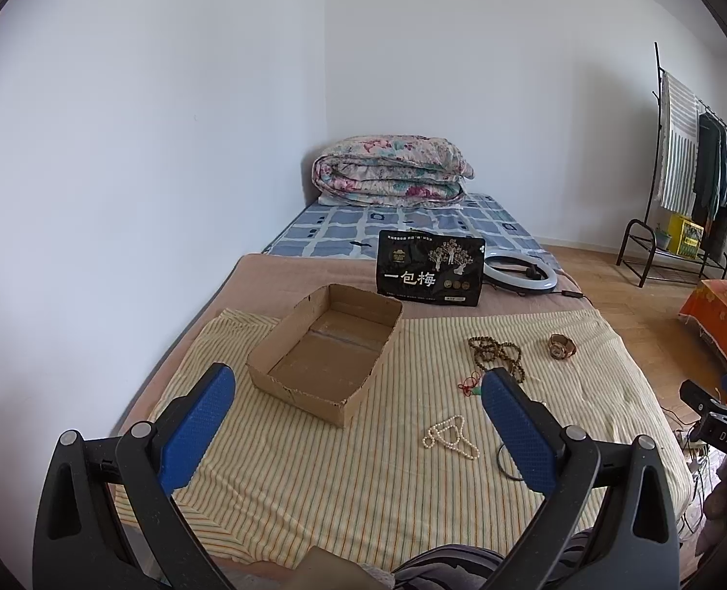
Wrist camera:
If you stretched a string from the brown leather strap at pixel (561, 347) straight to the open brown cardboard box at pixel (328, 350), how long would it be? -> 448 millimetres
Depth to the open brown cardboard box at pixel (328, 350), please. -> 521 millimetres
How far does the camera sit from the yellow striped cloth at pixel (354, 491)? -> 312 millimetres
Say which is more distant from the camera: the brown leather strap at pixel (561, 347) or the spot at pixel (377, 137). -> the spot at pixel (377, 137)
